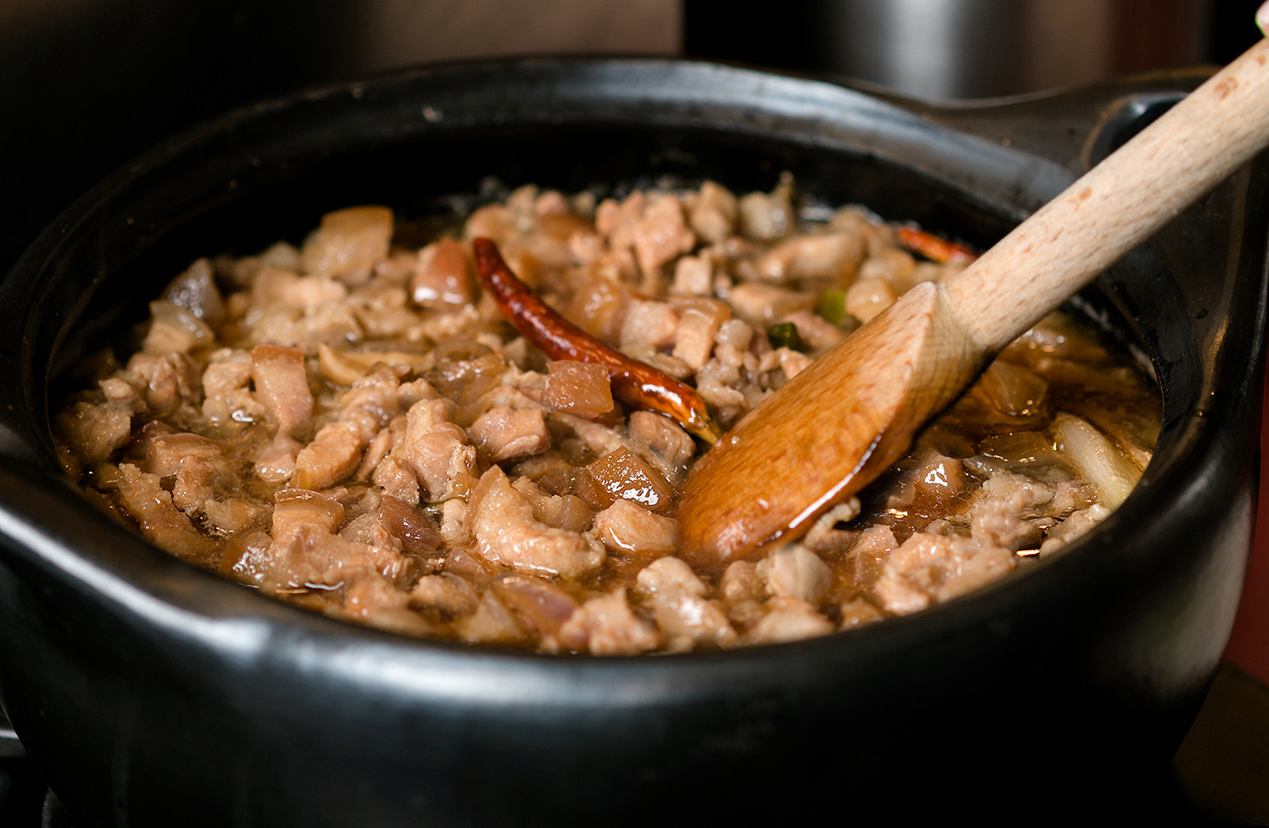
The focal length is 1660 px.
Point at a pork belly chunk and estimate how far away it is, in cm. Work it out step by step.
Position in the image: (526, 533)
Edges: (471, 500), (590, 570)
Size in pixels = sqrt((590 - 471)^2 + (570 - 500)^2) = 138 px
True size: about 2.2 cm
Depth = focal length * true size / size in pixels = 1660 * 2.2 / 138 = 26.5 cm
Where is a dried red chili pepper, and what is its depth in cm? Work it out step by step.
Position in the image: (589, 348)
Edges: (473, 249), (718, 437)
Size in pixels = sqrt((718 - 473)^2 + (437 - 249)^2) = 309 px
True size: about 5.7 cm
Depth = focal length * true size / size in pixels = 1660 * 5.7 / 309 = 30.6 cm
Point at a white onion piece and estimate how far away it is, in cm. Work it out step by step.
Position in the image: (1095, 459)
Edges: (1057, 416), (1127, 496)
Size in pixels = sqrt((1127 - 1057)^2 + (496 - 416)^2) = 106 px
True size: about 1.8 cm
Depth = focal length * true size / size in pixels = 1660 * 1.8 / 106 = 28.2 cm
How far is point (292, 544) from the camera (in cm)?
25.8
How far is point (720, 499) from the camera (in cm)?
27.0
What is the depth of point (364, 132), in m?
0.352
